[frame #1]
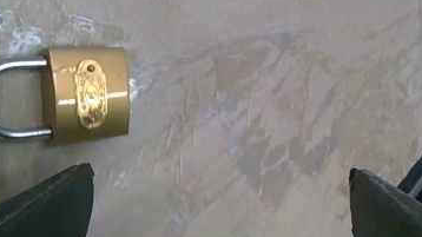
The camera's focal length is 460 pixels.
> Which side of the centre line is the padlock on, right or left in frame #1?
left
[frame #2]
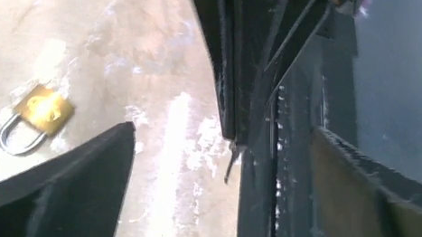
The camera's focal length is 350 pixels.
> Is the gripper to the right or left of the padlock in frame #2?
right
